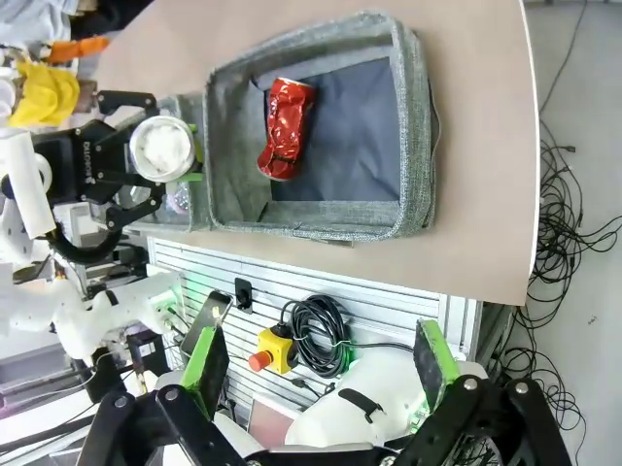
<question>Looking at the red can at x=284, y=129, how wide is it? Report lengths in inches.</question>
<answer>1.9 in</answer>
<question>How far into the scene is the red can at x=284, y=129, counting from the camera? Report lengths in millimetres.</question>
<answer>418 mm</answer>
